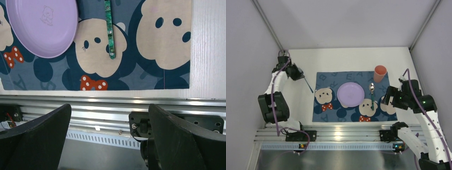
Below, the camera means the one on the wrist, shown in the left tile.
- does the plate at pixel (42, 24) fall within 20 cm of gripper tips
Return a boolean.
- false
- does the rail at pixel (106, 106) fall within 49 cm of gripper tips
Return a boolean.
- true
